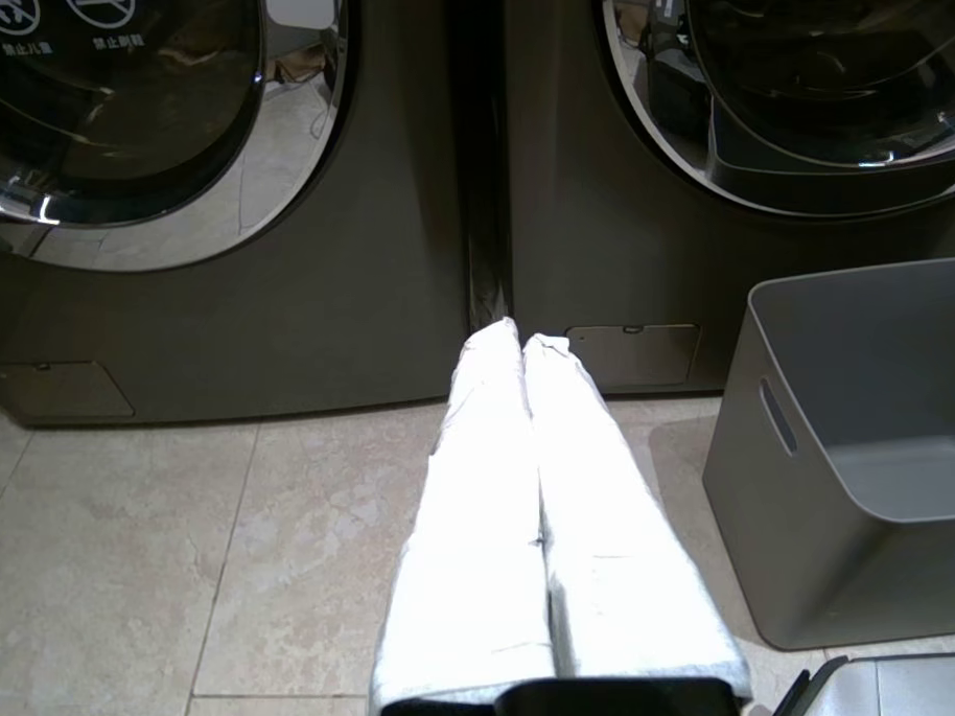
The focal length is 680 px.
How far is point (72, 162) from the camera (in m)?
0.650
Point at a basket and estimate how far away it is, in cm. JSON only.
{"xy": [792, 522], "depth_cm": 60.8}
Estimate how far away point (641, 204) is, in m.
0.697
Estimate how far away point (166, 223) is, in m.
0.678
